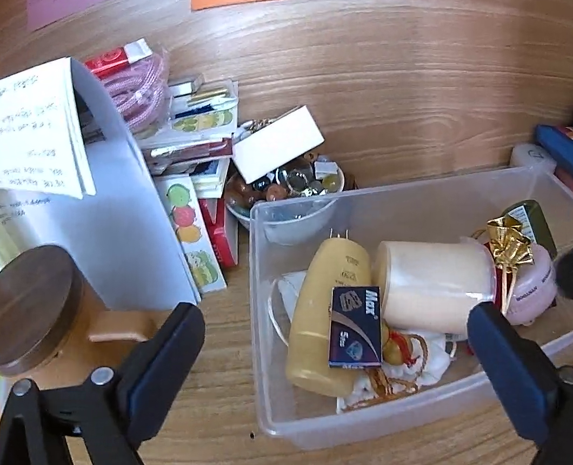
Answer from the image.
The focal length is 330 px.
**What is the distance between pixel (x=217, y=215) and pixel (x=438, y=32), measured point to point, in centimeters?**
Around 27.6 cm, point to point.

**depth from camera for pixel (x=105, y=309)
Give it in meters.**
I'd estimate 0.174 m.

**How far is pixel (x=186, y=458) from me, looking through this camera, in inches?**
Roughly 6.8 in from the viewpoint.

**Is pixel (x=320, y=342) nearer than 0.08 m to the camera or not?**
No.

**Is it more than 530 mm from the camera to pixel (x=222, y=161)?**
No.

